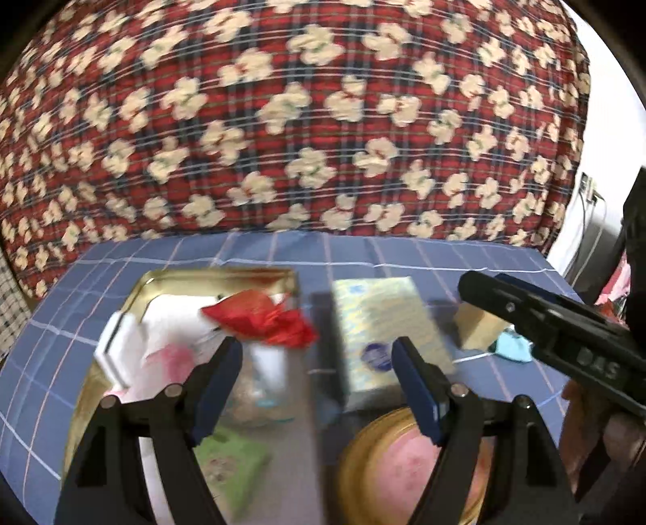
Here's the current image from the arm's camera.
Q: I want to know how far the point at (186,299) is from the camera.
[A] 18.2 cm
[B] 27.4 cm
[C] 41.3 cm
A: B
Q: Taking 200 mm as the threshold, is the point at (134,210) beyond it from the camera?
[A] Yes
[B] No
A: A
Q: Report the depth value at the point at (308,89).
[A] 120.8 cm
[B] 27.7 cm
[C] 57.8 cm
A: B
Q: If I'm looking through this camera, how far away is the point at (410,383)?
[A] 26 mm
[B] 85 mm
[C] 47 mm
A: B
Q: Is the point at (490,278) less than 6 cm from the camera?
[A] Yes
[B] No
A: B
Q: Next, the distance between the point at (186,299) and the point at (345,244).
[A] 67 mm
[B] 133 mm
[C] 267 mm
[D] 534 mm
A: C
